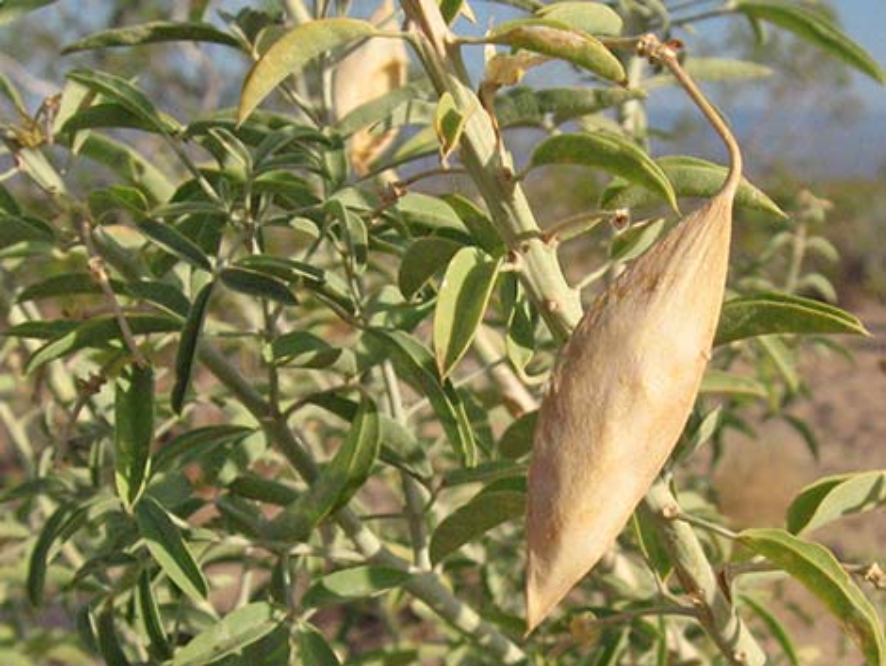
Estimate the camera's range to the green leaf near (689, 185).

Roughly 20.2 cm

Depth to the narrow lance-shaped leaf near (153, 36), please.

Roughly 22.8 cm

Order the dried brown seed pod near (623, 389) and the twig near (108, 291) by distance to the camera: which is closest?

The dried brown seed pod

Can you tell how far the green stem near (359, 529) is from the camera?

Roughly 24.6 cm

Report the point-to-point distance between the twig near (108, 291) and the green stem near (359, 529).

Roughly 4.8 cm

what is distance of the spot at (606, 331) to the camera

Roughly 17.5 cm

